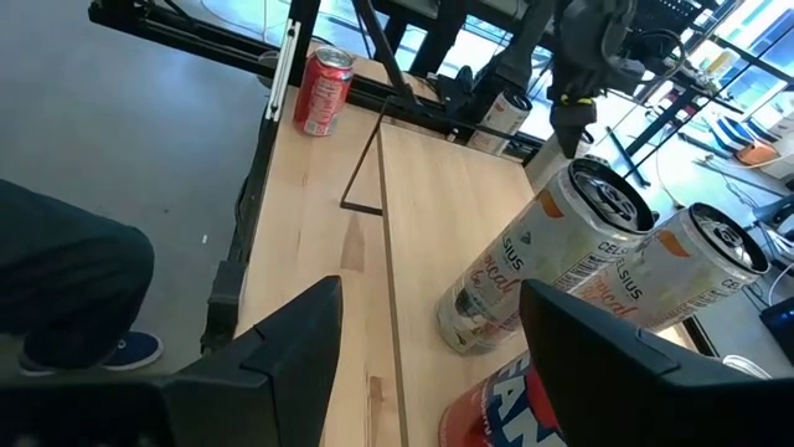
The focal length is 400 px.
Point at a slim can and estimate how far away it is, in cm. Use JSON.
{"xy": [586, 221], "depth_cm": 20.0}
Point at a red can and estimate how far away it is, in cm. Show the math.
Pixel: (329, 63)
Opposite edges: (312, 135), (335, 48)
Span in pixels = √((335 − 312)² + (135 − 48)²) = 90 px
Actual span ≈ 12.6 cm
Depth = focal length × actual span ÷ span in pixels = 400 × 12.6 ÷ 90 = 56.0 cm
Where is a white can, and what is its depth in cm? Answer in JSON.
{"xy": [509, 112], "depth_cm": 62.6}
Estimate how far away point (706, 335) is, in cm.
68.1
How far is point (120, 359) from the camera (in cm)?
103.0
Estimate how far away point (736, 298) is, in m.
2.69
